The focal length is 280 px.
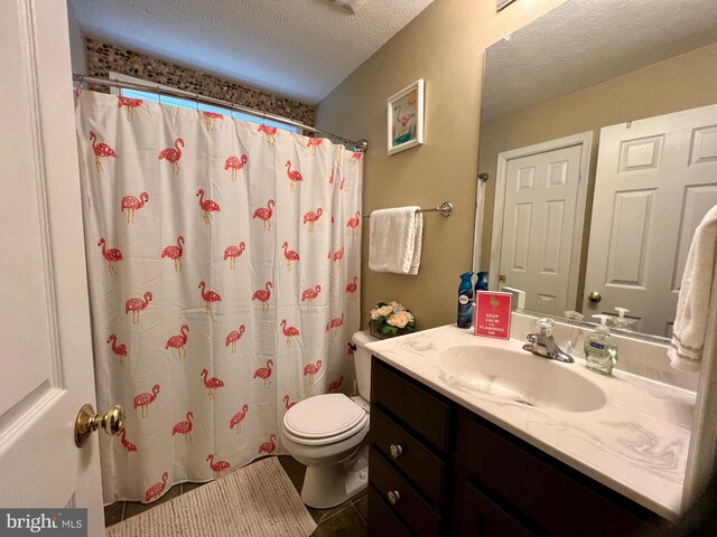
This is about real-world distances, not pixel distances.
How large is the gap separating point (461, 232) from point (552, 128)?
0.49 m

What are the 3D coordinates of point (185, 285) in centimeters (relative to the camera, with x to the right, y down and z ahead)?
(-84, 8, 137)

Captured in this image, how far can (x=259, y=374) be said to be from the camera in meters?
1.58

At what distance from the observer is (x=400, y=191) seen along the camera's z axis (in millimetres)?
1583

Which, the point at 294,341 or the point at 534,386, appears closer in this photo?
the point at 534,386

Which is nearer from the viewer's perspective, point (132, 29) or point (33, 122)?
point (33, 122)

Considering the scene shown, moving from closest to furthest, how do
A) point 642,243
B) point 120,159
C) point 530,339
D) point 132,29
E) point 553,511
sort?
point 553,511
point 642,243
point 530,339
point 120,159
point 132,29

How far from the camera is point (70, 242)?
49 cm

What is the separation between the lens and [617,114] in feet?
2.73

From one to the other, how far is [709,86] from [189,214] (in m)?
1.78

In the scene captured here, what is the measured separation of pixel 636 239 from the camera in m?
0.80

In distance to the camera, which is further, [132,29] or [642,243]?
[132,29]

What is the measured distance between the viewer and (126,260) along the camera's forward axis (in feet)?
4.03

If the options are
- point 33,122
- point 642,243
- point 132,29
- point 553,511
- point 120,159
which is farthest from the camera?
point 132,29

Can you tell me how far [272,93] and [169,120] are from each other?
1.14 meters

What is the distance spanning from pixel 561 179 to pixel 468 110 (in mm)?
508

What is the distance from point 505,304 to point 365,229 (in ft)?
3.35

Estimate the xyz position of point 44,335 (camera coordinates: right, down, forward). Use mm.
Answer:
(-450, 95, 407)

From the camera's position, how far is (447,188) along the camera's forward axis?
4.36ft

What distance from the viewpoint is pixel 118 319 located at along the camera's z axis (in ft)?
4.13

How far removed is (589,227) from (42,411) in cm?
131

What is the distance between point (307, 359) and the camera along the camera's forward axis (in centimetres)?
172

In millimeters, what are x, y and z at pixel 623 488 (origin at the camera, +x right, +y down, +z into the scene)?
(407, 338, 437)
